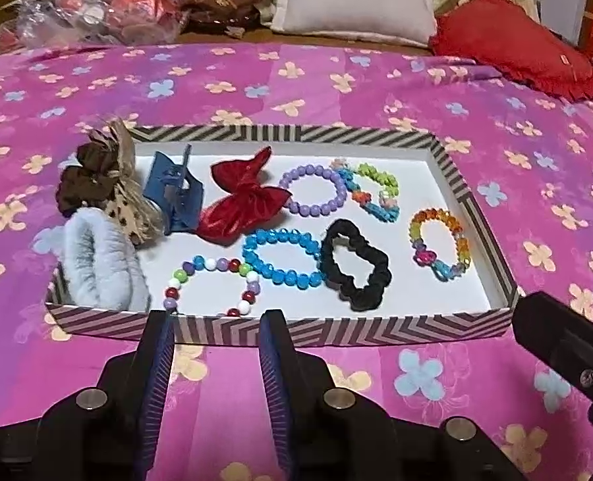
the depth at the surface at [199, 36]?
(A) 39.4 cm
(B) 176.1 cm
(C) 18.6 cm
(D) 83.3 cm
D
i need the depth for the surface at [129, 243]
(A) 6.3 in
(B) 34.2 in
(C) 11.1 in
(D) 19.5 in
C
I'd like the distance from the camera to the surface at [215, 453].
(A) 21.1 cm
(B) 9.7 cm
A
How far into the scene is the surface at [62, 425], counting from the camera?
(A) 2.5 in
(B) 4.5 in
A
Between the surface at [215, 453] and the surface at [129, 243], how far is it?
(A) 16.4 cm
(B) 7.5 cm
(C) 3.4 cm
A
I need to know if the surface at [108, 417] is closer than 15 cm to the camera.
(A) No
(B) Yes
B
